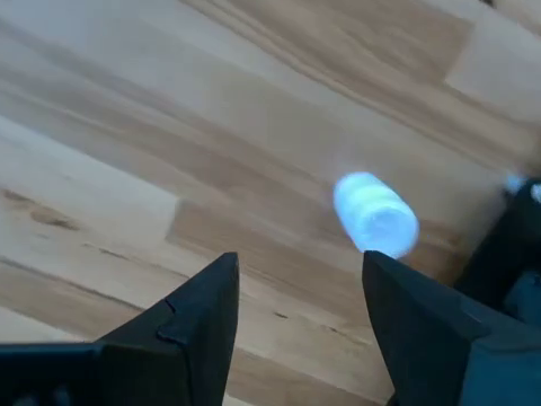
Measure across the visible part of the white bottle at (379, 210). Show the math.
Actual size ≈ 3.2 cm
Endpoints: (352, 238), (395, 194)
Apparent size = √((395 − 352)² + (238 − 194)²) = 62 px
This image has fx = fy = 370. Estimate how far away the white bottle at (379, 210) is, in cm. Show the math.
Distance = focal length × actual size / apparent size = 370 × 3.2 / 62 = 19.1 cm
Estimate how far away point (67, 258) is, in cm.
24.9
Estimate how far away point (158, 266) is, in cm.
25.1
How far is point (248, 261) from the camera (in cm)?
25.0
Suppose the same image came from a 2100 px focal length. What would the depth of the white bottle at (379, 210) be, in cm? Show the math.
Distance = focal length × actual size / apparent size = 2100 × 3.2 / 62 = 108.4 cm
